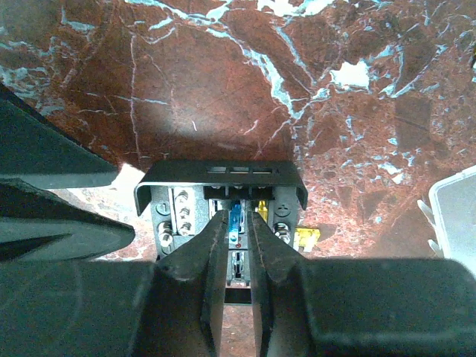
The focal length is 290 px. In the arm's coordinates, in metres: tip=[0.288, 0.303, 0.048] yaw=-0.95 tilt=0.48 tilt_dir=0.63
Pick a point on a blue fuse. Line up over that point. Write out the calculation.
Blue fuse: pixel (235, 215)
Where the gripper would land: (229, 208)
Error right in the image ≈ 0.003 m
Error up in the image ≈ -0.005 m
Image right, in the arm's axes = (cos(yaw), sin(yaw)) = (cos(-0.95), sin(-0.95)) = (0.582, -0.813)
Image up, in the arm's axes = (-sin(yaw), cos(yaw)) = (0.813, 0.582)
Move = error right × image right + error up × image up = 0.003 × (0.582, -0.813) + (-0.005) × (0.813, 0.582) = (-0.002, -0.005) m
Goal = tip + move = (0.288, 0.303) + (-0.002, -0.005) = (0.286, 0.298) m
Length of the move = √((-0.002)² + (-0.005)²) = 0.005 m
Already lined up (within 0.02 m)? 0.005 < 0.02, so yes
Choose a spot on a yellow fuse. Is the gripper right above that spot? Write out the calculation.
Yellow fuse: pixel (306, 236)
Where the gripper would land: (229, 208)
Error right in the image ≈ 0.049 m
Error up in the image ≈ -0.035 m
Image right, in the arm's axes = (cos(yaw), sin(yaw)) = (cos(-0.95), sin(-0.95)) = (0.582, -0.813)
Image up, in the arm's axes = (-sin(yaw), cos(yaw)) = (0.813, 0.582)
Move = error right × image right + error up × image up = 0.049 × (0.582, -0.813) + (-0.035) × (0.813, 0.582) = (0.000, -0.060) m
Goal = tip + move = (0.288, 0.303) + (0.000, -0.060) = (0.288, 0.243) m
Length of the move = √(0.000² + (-0.060)²) = 0.060 m
Lined up (within 0.02 m)? 0.060 ≥ 0.02, so no
